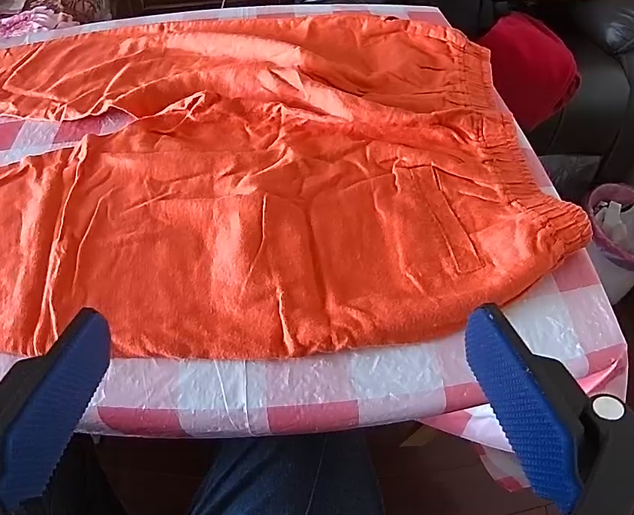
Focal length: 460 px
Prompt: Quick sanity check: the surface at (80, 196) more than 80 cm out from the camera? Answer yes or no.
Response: No.

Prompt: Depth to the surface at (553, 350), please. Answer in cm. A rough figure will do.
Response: 30

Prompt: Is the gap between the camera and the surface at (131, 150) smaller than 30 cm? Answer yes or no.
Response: No.

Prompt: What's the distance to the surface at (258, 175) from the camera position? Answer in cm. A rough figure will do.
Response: 39

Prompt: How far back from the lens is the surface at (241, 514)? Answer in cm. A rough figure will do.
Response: 32

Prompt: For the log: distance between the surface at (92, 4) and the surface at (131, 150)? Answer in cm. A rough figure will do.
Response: 99

